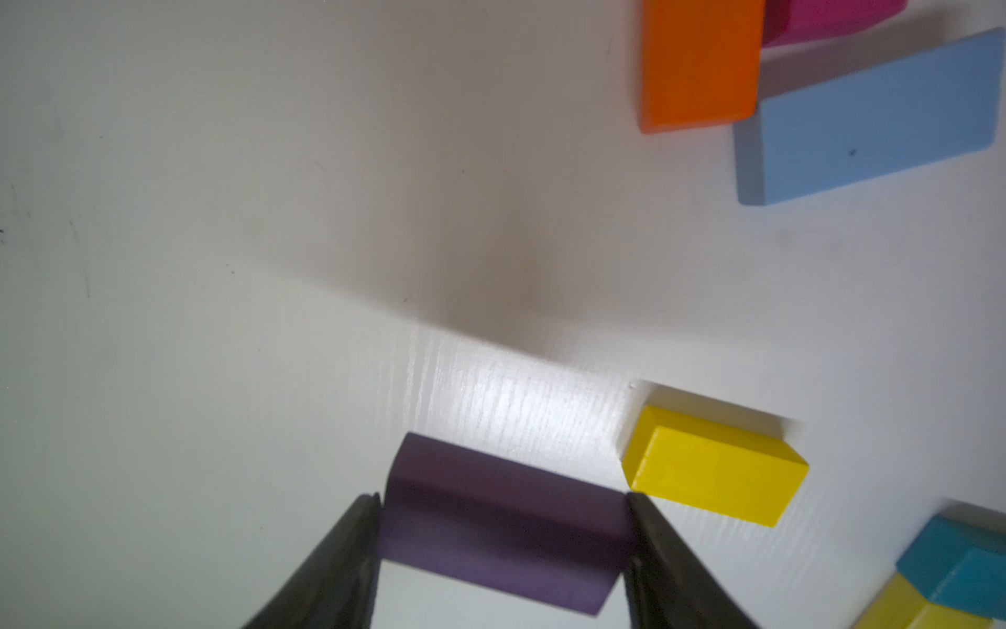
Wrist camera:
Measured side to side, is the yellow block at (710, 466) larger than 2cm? yes
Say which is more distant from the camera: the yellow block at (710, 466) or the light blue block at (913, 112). The yellow block is more distant.
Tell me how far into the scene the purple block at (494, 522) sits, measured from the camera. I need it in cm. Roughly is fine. I'd estimate 8cm.
